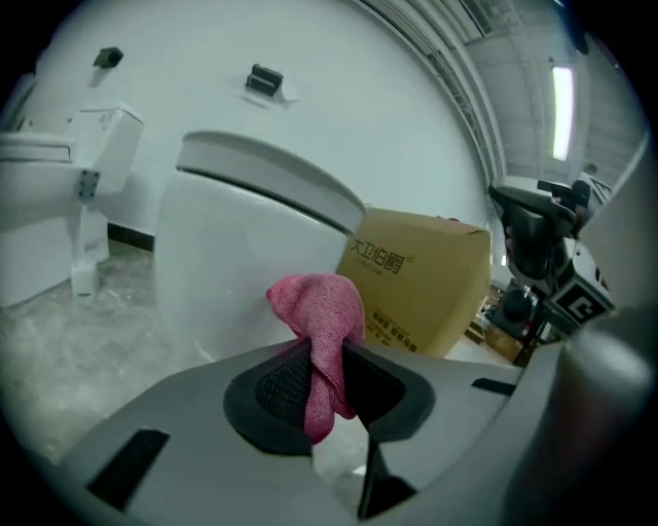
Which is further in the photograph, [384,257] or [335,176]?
[335,176]

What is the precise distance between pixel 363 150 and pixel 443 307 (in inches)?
39.55

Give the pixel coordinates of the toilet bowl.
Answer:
(238,258)

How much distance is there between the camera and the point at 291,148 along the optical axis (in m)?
0.715

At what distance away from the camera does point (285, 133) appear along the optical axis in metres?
0.668

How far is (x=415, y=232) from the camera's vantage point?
0.549 m

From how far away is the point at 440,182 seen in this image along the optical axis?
1314 millimetres

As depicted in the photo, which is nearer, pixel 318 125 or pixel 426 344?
pixel 426 344

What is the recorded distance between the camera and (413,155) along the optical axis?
3.448 ft

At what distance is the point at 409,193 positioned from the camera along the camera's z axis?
1.173m

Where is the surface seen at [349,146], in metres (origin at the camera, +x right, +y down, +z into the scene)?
(0.138, -0.731, 0.831)

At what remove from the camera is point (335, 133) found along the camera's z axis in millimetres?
768

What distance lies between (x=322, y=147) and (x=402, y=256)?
74.8cm

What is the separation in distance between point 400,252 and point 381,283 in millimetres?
148

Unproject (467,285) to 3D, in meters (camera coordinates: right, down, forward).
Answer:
(0.431, 0.068, 0.379)

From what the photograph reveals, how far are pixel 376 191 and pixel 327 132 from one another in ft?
1.704

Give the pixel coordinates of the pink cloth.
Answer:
(320, 334)

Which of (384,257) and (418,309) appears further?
(384,257)

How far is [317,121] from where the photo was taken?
0.702 metres
